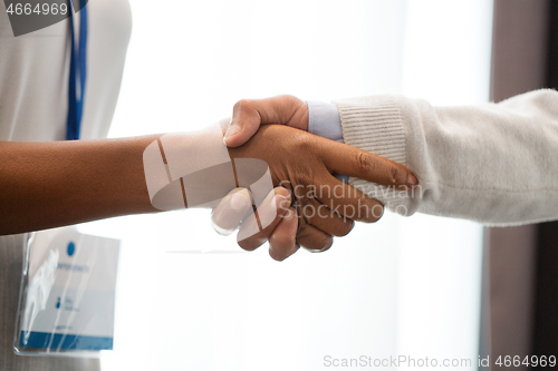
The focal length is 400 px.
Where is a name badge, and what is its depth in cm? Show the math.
Position in the image: (67, 293)
Edges: (55, 352), (79, 233)
Apparent size = √((79 − 55)² + (352 − 233)²) = 121 px
Physical size ≈ 10.4 cm
Distance = focal length × physical size / apparent size = 400 × 10.4 / 121 = 34.4 cm
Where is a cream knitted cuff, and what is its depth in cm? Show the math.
Position in the image: (376, 139)
Edges: (364, 98), (396, 212)
Apparent size = √((396 − 364)² + (212 − 98)²) = 118 px
Physical size ≈ 9.1 cm
Distance = focal length × physical size / apparent size = 400 × 9.1 / 118 = 30.8 cm
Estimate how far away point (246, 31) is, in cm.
48.0
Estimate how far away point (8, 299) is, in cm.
31.9
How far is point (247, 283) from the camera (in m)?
0.479
